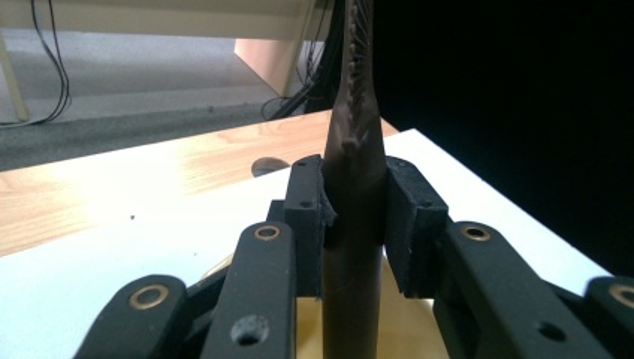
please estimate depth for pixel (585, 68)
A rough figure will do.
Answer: It's about 32 inches away.
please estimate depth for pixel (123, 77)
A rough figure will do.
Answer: It's about 62 inches away.
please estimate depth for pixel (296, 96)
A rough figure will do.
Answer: It's about 59 inches away.
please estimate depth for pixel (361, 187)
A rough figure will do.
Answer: It's about 4 inches away.
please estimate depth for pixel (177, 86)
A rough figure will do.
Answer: It's about 65 inches away.
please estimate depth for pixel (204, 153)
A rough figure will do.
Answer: It's about 14 inches away.
